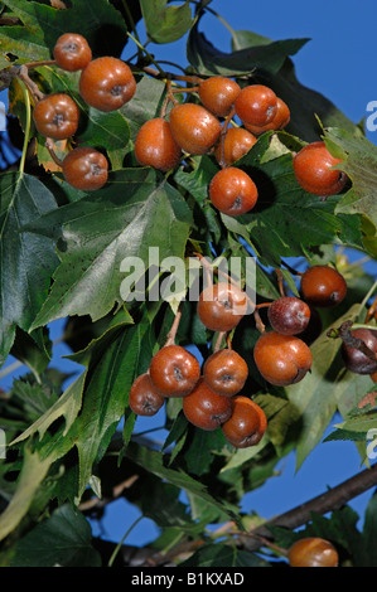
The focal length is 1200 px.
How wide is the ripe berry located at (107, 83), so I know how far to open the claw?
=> About 0.6 in across.
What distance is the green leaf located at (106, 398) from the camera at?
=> Maybe 13.8 in.
